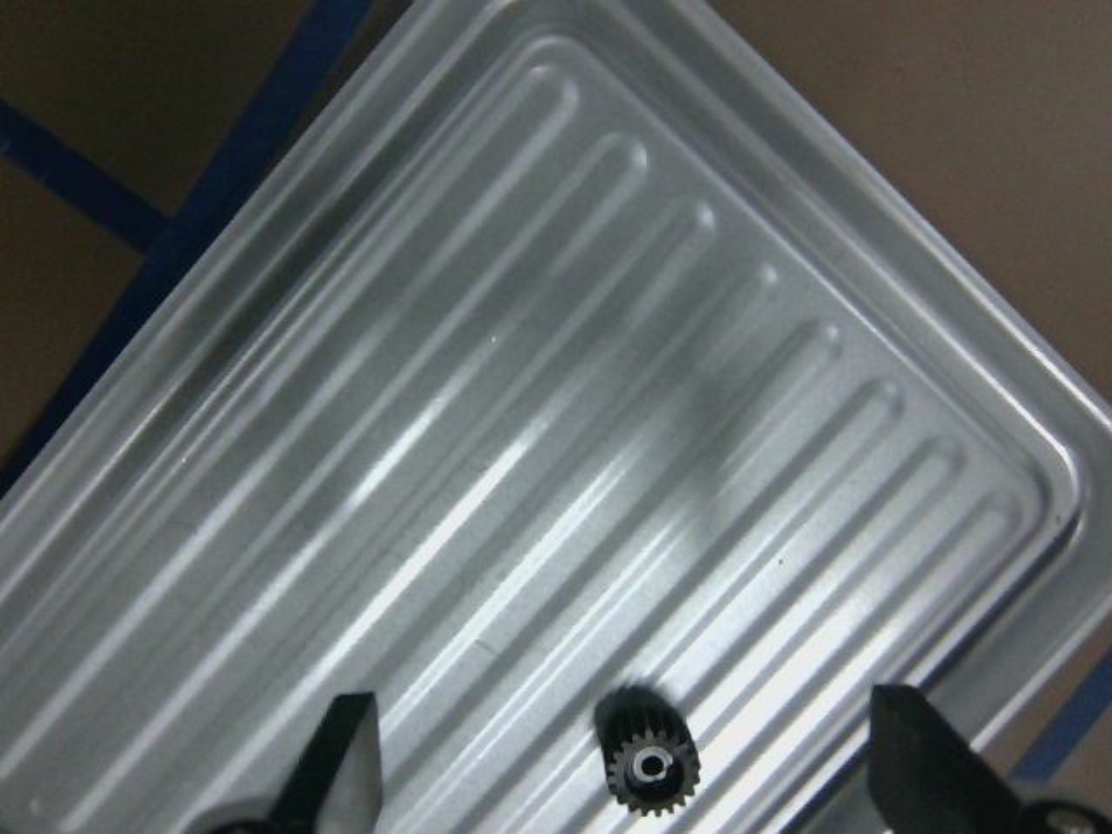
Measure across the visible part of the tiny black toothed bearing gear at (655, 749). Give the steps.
Real span ≈ 2.0 cm
Endpoints: (604, 759), (691, 743)
Span in pixels = sqrt((691 - 604)^2 + (759 - 743)^2) = 88 px
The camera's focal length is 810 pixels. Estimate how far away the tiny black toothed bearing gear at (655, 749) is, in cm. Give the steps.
Depth = focal length * real span / span in pixels = 810 * 2.0 / 88 = 18.4 cm
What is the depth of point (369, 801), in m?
0.138
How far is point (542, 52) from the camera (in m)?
0.172
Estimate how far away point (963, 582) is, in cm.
19.4
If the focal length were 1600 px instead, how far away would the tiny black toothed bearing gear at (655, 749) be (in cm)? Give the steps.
Depth = focal length * real span / span in pixels = 1600 * 2.0 / 88 = 36.4 cm
